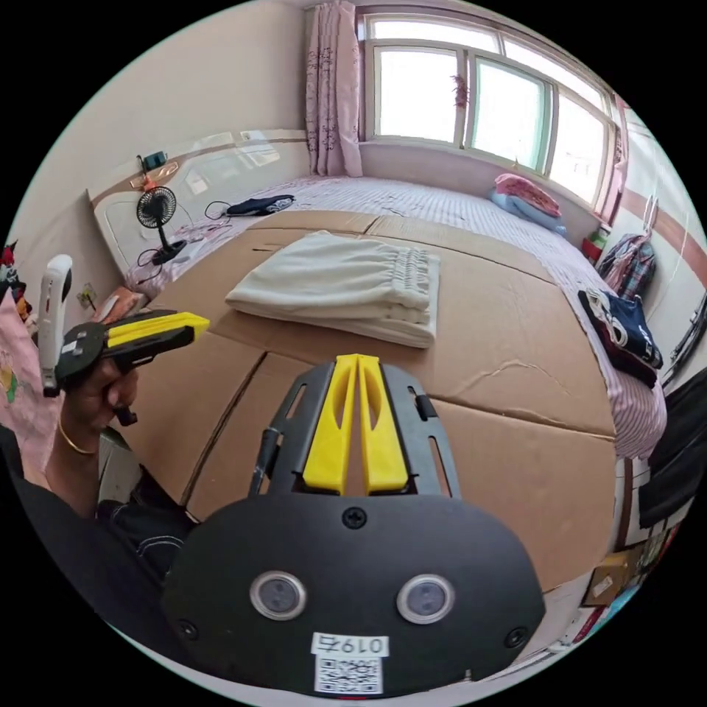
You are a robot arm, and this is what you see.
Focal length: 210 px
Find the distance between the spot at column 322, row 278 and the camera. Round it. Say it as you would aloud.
Forty-four centimetres.
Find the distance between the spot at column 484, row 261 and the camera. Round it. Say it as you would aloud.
Sixty-two centimetres.
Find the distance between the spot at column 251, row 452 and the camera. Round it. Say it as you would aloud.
Twenty-eight centimetres.
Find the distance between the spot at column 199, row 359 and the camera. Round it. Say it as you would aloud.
Thirty-nine centimetres.
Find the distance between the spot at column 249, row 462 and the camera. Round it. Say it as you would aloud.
Twenty-seven centimetres.
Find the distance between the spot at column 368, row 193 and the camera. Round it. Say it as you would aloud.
One hundred thirty-eight centimetres.
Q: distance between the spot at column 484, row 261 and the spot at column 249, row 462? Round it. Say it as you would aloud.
Eighty-nine centimetres.
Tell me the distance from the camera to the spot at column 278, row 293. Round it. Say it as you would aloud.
Forty-three centimetres.
